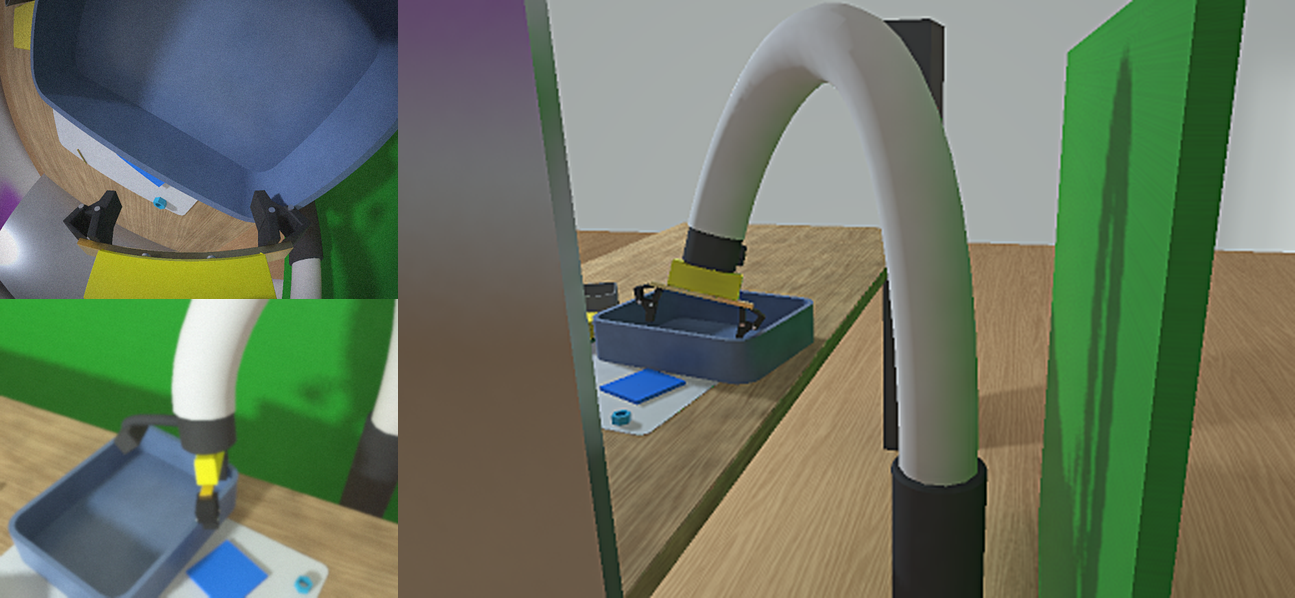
nearer the camera? the nut at (161, 201) or the bin at (228, 86)
Reply in plain English. Comparing the nut at (161, 201) with the bin at (228, 86), the nearer to the camera is the bin.
Is point (111, 15) located more distant from the camera compared to point (321, 27)? Yes or no? Yes
Which is nearer to the camera, would you say: point (60, 122) or point (92, 21)? Reply in plain English. Point (60, 122) and point (92, 21) differ in depth, and the closer of them is point (92, 21).
Say how far the bin at (228, 86) is from point (168, 20). Reply in plain English. Taking depth into account, the bin at (228, 86) and point (168, 20) are 7.1 centimetres apart.
